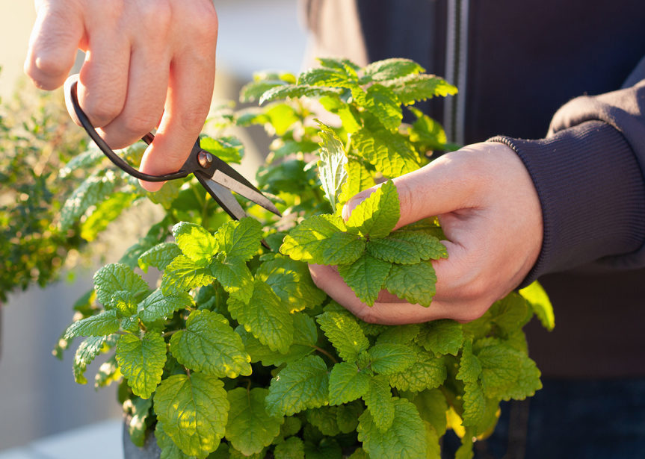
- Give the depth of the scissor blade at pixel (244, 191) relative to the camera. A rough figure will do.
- 0.41m.
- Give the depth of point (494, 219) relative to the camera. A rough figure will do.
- 0.37m.
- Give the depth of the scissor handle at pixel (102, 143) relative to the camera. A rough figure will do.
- 0.36m.
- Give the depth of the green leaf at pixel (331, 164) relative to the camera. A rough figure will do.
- 0.38m.
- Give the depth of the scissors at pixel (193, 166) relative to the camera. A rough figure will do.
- 0.39m.
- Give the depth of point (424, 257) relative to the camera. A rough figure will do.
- 0.35m.
